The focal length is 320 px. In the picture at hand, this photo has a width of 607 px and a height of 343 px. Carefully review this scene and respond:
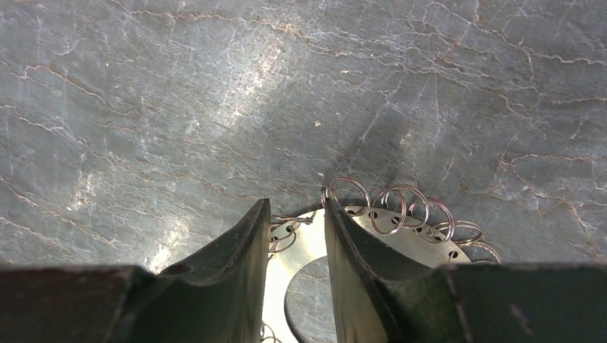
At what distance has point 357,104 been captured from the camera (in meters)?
0.152

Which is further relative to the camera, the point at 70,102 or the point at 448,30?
the point at 70,102

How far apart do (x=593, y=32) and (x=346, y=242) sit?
0.424ft

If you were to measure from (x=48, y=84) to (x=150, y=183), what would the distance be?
0.080 m

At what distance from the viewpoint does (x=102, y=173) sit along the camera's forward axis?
193mm

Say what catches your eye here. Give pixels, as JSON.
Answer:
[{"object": "flat holed metal ring plate", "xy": [406, 241]}]

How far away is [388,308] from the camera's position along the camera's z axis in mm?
50

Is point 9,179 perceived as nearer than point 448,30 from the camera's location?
No

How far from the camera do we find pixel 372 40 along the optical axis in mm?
142

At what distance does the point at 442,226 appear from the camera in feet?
0.533

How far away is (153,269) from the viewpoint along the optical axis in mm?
210

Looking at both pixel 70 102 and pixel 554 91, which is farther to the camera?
pixel 70 102

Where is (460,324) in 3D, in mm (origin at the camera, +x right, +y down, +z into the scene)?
(15, 15, 31)

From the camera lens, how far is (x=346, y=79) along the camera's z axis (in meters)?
0.149

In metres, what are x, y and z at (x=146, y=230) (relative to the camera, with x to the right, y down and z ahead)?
(-0.098, 0.036, 0.200)

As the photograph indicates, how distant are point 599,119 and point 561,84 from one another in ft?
0.072

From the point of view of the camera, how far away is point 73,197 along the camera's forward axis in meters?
0.204

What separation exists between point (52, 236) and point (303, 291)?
0.176 metres
